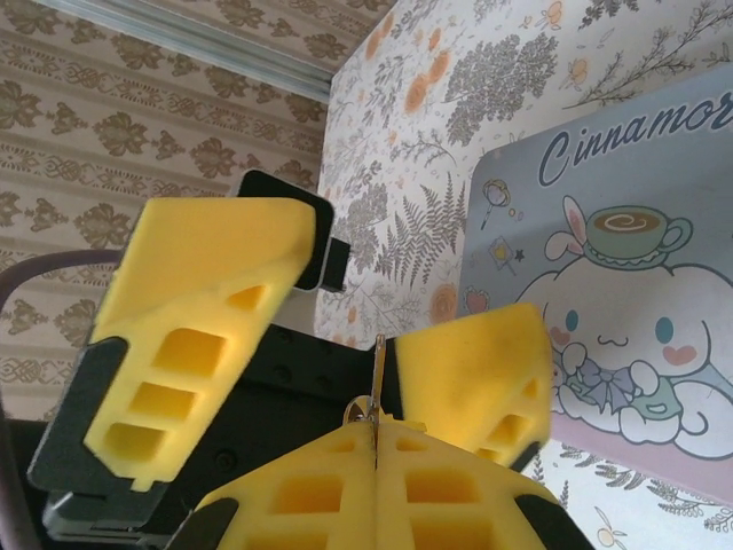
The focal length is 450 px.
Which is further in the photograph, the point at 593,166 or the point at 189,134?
the point at 189,134

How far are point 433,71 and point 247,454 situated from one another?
1.363 ft

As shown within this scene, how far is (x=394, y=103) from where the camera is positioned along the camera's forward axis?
51.0 cm

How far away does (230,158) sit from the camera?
0.736 m

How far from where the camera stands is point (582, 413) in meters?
0.161

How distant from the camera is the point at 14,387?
588mm

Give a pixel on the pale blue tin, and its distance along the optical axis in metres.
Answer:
[687, 206], 0.138 metres

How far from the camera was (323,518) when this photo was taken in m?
0.059

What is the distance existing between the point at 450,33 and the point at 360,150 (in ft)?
0.628

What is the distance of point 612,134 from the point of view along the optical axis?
16.6cm

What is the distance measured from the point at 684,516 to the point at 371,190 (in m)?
0.415

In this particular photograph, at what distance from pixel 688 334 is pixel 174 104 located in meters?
0.753

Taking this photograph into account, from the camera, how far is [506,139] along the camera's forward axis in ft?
1.088

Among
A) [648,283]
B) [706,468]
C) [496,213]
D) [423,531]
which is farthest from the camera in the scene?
[496,213]

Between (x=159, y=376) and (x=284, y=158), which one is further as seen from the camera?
(x=284, y=158)

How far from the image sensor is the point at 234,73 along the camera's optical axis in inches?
29.38

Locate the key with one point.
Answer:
[377, 371]

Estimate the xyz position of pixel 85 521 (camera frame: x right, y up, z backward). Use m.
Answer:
(-0.057, -0.050, -0.089)

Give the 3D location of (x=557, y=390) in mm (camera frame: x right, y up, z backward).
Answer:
(72, -44, -171)
